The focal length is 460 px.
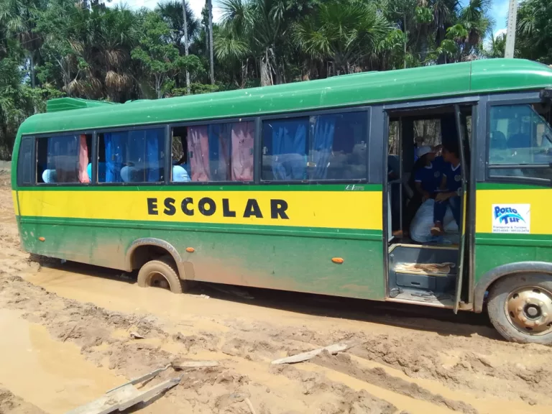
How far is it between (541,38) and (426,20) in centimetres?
365

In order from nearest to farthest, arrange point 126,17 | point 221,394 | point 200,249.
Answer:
point 221,394, point 200,249, point 126,17

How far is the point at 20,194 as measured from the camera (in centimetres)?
826

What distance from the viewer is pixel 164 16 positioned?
80.3ft

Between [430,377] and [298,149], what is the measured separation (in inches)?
113

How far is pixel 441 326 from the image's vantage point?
5.25m

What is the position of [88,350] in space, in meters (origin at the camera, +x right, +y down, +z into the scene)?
(-2.02, 1.55, 4.96)

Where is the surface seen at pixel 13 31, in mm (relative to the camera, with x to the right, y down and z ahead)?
(-15319, -10205, 26812)

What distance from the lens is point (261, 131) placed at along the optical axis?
5.76 m

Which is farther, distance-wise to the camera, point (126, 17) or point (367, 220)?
point (126, 17)

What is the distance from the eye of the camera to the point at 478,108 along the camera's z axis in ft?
15.1

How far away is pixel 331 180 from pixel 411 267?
1.38m

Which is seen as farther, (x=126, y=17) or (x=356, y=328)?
(x=126, y=17)

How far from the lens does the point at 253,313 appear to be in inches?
241

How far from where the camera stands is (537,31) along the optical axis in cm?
1380

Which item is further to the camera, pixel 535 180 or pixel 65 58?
pixel 65 58

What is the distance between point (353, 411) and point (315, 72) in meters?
14.6

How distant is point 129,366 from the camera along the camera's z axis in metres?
4.54

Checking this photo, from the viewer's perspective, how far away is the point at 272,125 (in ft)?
18.7

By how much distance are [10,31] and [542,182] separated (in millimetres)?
30303

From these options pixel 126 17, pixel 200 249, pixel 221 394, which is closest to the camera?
pixel 221 394

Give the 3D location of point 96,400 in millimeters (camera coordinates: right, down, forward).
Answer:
(-1485, 1604, 3809)

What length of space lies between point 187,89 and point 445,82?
53.4 ft
